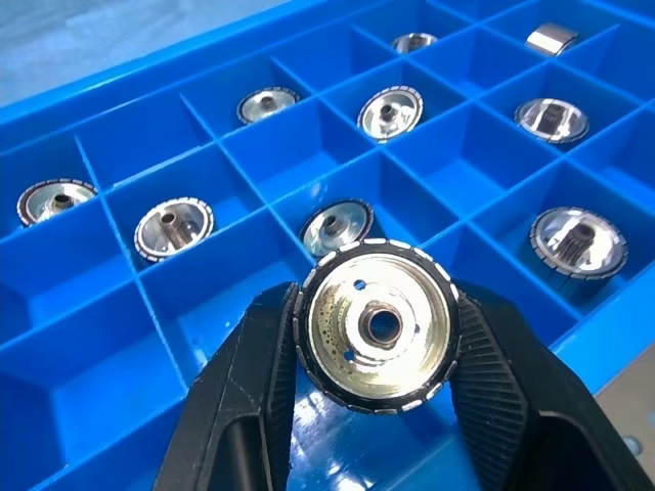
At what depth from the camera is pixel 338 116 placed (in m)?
0.198

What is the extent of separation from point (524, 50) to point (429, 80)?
0.173 ft

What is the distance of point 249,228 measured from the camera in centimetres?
16.6

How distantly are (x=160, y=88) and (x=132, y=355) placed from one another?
5.07 inches

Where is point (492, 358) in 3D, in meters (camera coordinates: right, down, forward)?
(0.030, 0.020, 0.070)

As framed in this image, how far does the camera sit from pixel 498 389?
0.067 meters

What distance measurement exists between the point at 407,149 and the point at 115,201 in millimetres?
133

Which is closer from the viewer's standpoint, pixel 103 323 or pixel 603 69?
pixel 103 323

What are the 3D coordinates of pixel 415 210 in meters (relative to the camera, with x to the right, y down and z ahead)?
(0.042, -0.015, 0.181)

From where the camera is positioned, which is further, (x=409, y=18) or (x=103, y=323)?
(x=409, y=18)

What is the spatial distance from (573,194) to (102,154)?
0.728 feet

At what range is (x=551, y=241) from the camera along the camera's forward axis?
15.7cm

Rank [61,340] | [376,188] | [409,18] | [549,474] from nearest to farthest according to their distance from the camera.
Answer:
[549,474]
[61,340]
[376,188]
[409,18]

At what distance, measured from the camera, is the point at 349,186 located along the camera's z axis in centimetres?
18.4

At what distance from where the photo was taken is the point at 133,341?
17.0cm

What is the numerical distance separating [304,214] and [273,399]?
0.121m

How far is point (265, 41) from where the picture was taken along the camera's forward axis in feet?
0.715

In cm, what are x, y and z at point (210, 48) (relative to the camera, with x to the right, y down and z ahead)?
(-5.6, -9.9, 20.4)

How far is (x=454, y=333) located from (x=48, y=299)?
18.3 centimetres

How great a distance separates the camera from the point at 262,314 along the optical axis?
8.0 cm

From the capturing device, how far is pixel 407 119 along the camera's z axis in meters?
0.205

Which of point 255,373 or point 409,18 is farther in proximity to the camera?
point 409,18

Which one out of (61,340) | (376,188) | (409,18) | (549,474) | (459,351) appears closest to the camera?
(549,474)
